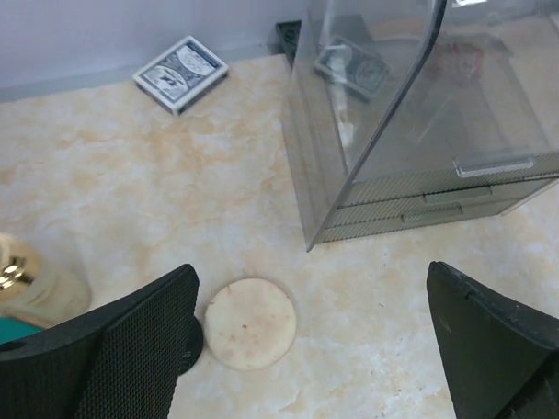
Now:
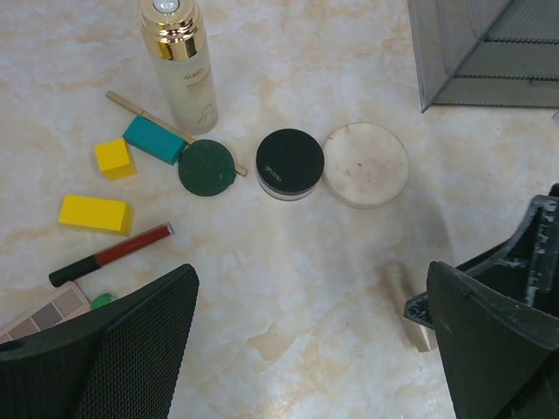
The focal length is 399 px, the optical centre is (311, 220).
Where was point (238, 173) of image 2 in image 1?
hidden
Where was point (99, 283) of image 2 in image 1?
out of view
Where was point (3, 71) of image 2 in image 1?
out of view
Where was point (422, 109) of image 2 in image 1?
[307, 249]
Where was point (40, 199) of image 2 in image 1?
out of view
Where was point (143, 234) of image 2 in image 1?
out of view
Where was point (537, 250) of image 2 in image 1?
moved
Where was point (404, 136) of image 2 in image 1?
[292, 281]
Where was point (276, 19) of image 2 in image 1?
[149, 177]
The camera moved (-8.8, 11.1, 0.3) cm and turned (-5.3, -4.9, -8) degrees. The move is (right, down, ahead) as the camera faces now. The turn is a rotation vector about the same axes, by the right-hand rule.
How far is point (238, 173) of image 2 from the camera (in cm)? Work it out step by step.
Same point in image 1: hidden, so can't triangulate
Depth ≈ 37.5 cm
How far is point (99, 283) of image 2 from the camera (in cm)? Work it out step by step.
Same point in image 1: out of view, so can't triangulate
Depth ≈ 33.6 cm
